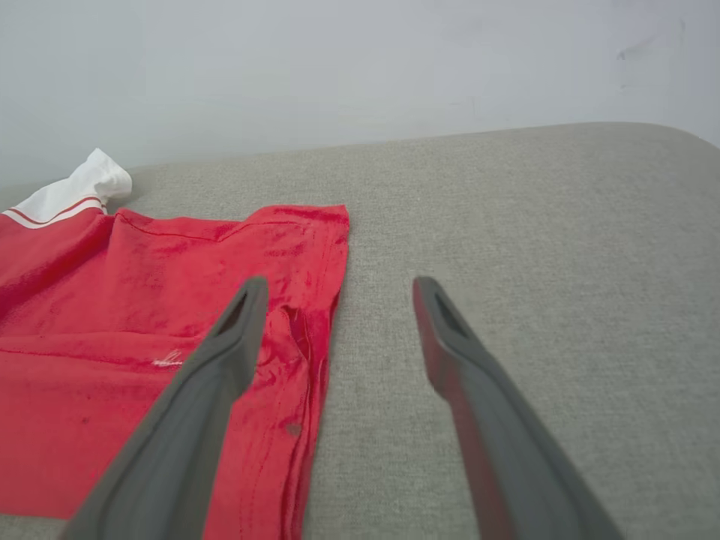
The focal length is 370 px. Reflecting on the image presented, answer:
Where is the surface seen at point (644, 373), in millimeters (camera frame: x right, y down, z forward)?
(144, 52, 192)

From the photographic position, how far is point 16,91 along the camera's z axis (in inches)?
20.11

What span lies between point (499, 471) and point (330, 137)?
0.56m

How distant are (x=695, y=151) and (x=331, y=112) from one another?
42.1 cm

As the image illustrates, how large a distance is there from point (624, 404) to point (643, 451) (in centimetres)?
2.1

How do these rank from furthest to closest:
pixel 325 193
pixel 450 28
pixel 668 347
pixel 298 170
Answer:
pixel 450 28 → pixel 298 170 → pixel 325 193 → pixel 668 347

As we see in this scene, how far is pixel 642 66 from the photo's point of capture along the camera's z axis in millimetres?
501

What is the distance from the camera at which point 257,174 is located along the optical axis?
37.4cm

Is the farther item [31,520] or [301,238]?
[301,238]

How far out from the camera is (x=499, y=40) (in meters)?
0.48

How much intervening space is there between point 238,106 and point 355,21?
0.20m

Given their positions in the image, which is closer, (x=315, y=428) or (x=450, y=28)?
(x=315, y=428)

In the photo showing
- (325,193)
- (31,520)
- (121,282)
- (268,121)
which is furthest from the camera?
(268,121)

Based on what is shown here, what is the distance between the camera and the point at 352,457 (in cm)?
17.3

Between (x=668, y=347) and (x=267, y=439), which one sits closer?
(x=267, y=439)

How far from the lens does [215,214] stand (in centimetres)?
32.0

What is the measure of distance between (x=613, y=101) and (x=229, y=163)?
536 millimetres

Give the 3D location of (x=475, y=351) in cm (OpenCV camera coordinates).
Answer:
(2.5, 1.8, 8.3)

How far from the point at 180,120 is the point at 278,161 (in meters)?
0.26

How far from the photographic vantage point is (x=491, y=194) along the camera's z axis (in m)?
0.30

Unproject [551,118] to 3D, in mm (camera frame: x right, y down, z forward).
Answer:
(280, -222, 551)

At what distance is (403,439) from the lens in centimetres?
17.6

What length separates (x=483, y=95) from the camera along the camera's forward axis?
529mm
